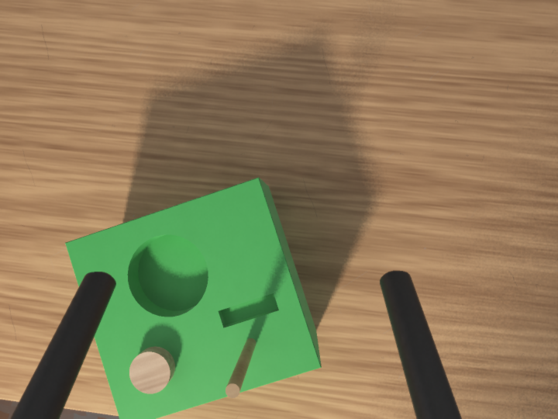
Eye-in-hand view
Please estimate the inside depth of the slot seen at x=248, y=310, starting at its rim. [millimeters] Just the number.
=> 6
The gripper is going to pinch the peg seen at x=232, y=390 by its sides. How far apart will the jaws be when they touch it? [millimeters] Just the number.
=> 6
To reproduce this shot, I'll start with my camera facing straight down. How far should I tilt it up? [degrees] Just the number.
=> 3
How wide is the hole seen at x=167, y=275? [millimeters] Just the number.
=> 50
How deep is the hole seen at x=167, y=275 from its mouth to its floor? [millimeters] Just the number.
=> 15
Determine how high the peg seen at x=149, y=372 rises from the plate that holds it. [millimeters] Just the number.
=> 9
